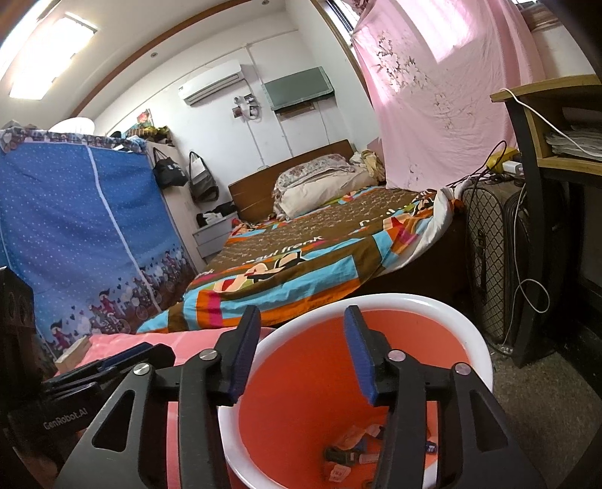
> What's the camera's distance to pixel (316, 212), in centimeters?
172.9 centimeters.
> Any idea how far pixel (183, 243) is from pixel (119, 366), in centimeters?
210.3 centimeters.
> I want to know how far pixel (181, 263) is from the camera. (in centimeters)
172.2 centimeters.
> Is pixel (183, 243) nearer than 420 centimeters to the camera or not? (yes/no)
Yes.
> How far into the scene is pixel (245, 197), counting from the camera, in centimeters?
245.0 centimeters.
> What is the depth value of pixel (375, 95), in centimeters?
131.3 centimeters.
